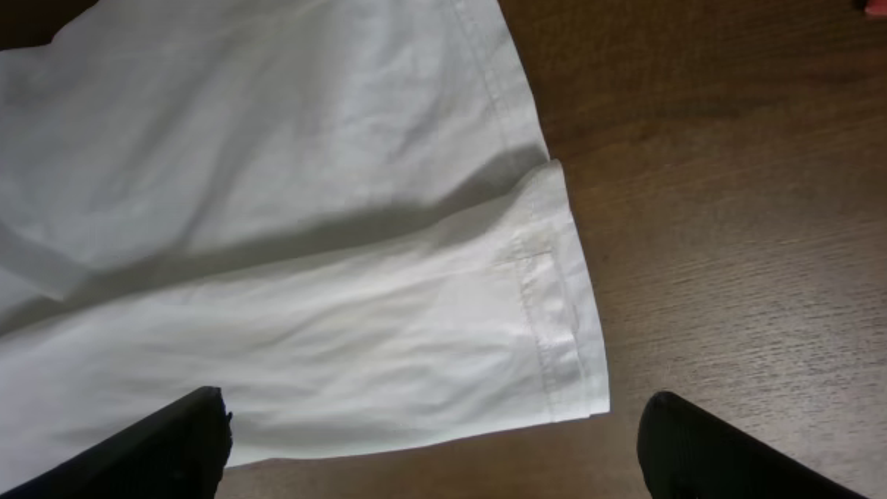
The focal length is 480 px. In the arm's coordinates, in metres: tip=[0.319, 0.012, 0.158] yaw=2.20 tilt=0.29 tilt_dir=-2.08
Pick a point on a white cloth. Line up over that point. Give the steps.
White cloth: at (264, 232)
Going straight down, the gripper lands at: (474, 254)
Gap right in the picture ≈ -0.120 m
Gap up in the picture ≈ 0.009 m
Picture right, in the arm's axes = (cos(yaw), sin(yaw)) = (cos(2.20), sin(2.20)) = (-0.589, 0.808)
Picture up, in the arm's axes = (-sin(yaw), cos(yaw)) = (-0.808, -0.589)
Move = gap right * picture right + gap up * picture up = -0.120 * (-0.589, 0.808) + 0.009 * (-0.808, -0.589) = (0.063, -0.102) m
Target = tip + move = (0.319, 0.012) + (0.063, -0.102) = (0.382, -0.090) m
Length of the move = sqrt(0.063^2 + (-0.102)^2) = 0.120 m
Lined up to begin with (within 0.02 m)? 0.120 >= 0.02, so no
